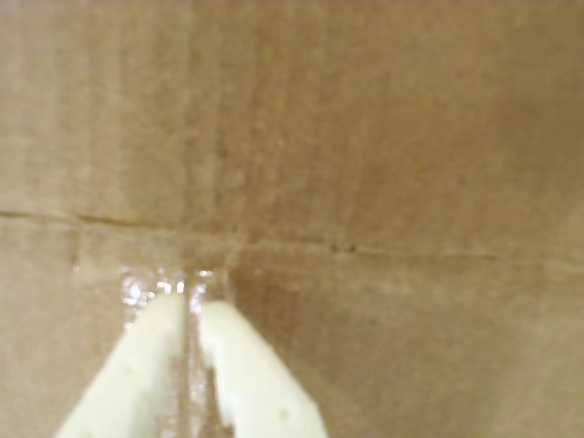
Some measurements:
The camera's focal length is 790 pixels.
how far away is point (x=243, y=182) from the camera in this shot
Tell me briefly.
0.107 m, roughly.
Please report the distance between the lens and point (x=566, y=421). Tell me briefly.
The camera is 0.128 m from point (x=566, y=421).
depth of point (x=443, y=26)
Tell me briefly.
Depth: 0.103 m.
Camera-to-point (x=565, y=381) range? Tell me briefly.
Roughly 0.125 m from the viewpoint.
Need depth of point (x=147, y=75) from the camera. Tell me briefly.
Approximately 0.101 m.
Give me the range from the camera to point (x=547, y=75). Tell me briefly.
Around 0.108 m.
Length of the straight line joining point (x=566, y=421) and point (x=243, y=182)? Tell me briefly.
0.067 m
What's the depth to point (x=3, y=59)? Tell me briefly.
I'd say 0.098 m.
